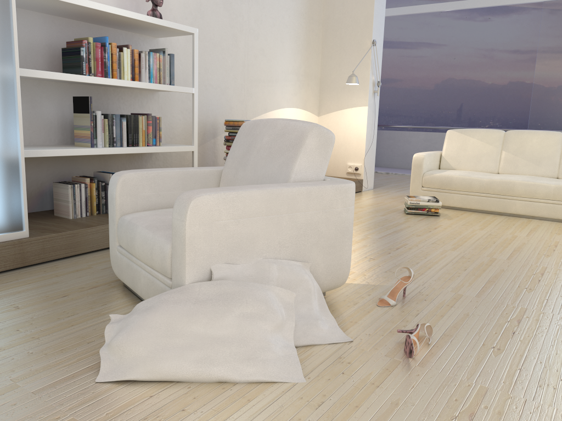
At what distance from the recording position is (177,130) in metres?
4.45

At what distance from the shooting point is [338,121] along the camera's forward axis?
21.0 ft

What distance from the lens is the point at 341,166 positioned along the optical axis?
645 centimetres

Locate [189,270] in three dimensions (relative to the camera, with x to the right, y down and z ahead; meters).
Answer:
(-0.34, 0.22, 1.79)

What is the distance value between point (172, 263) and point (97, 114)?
1.85 meters

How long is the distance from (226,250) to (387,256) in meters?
1.61

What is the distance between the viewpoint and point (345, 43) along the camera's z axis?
20.3 ft

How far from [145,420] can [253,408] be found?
31cm

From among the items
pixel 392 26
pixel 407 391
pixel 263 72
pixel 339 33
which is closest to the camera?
pixel 407 391

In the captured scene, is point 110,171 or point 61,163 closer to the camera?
point 61,163

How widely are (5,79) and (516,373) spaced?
2682 mm

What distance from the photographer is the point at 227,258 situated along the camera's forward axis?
6.17 feet

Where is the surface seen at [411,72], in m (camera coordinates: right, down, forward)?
(3.36, -3.56, 12.49)

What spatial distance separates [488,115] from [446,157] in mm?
8296

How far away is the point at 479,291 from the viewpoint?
2.56m

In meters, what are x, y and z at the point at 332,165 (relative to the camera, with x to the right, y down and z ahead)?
(0.69, -0.60, 6.52)

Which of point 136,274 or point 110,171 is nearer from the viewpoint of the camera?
point 136,274

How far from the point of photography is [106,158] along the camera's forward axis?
3860 mm

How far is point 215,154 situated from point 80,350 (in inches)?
131

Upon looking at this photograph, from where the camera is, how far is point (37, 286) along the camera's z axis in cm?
240

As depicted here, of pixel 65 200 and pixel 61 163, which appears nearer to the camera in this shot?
pixel 65 200

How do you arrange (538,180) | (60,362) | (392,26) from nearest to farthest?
(60,362), (538,180), (392,26)

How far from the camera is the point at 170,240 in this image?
1926 millimetres
